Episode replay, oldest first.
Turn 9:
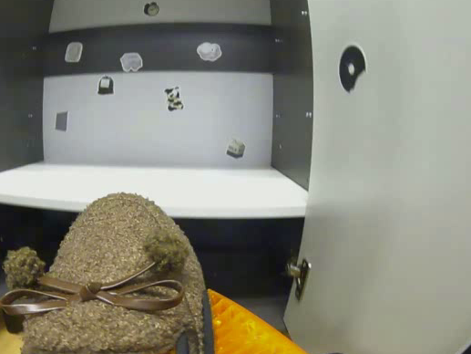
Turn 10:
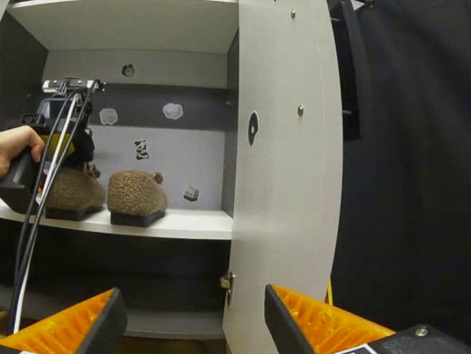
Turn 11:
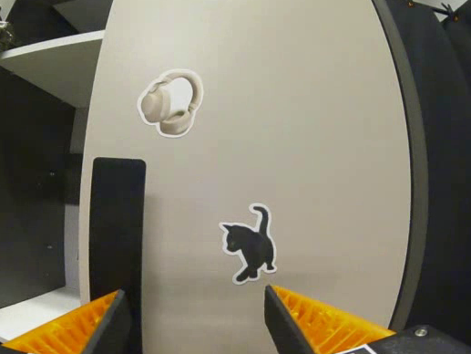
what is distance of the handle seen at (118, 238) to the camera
approx. 162 mm
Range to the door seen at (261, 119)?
approx. 211 mm
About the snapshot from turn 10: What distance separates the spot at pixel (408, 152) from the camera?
approx. 878 mm
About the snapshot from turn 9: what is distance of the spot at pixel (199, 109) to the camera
approx. 576 mm
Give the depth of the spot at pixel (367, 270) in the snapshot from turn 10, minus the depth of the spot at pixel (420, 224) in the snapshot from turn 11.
736 mm
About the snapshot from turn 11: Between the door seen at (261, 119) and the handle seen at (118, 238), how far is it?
approx. 136 mm
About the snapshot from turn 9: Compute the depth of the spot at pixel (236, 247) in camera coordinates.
approx. 620 mm
